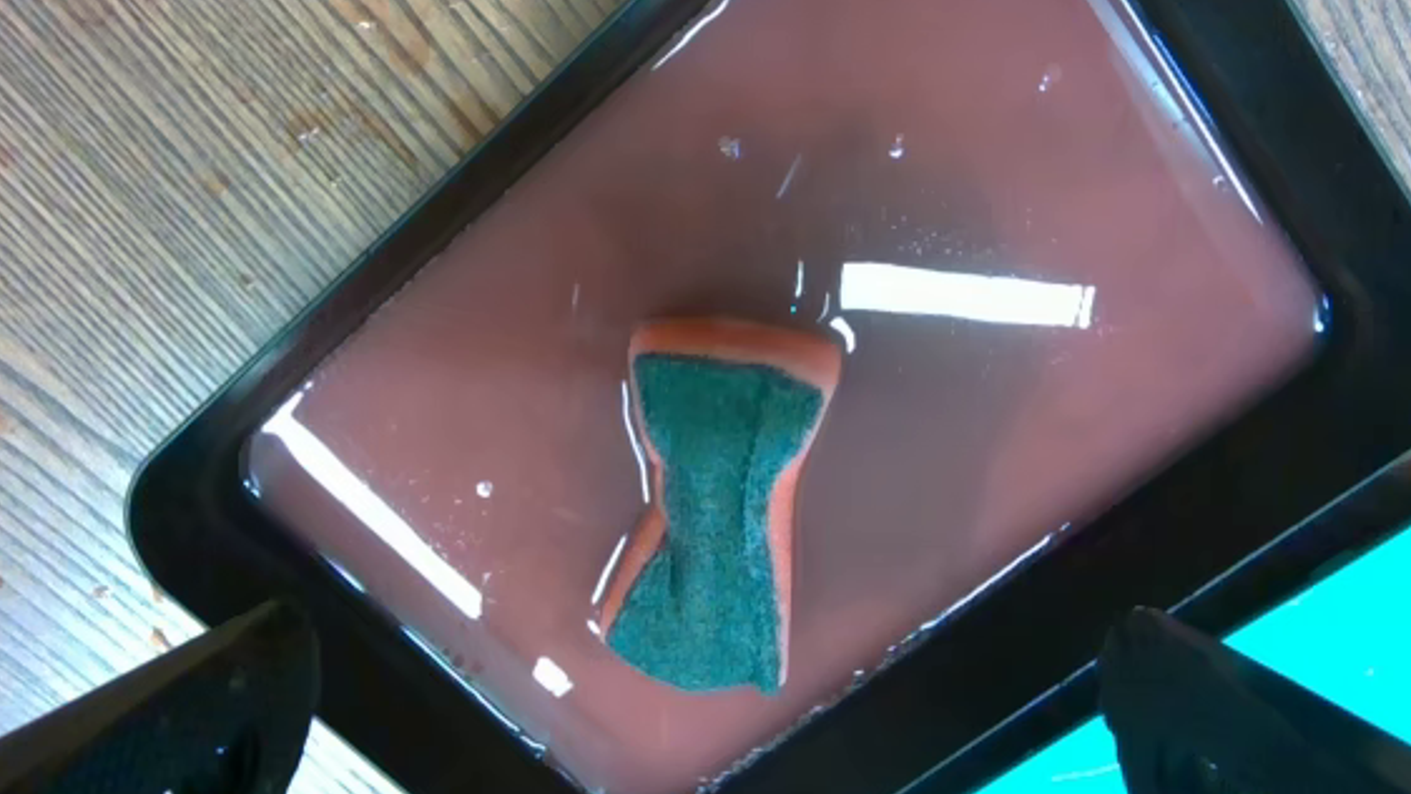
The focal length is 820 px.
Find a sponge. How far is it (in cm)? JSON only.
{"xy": [724, 518], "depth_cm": 20.1}
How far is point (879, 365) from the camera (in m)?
0.221
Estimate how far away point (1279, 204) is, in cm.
20.6
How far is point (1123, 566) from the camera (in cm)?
22.0
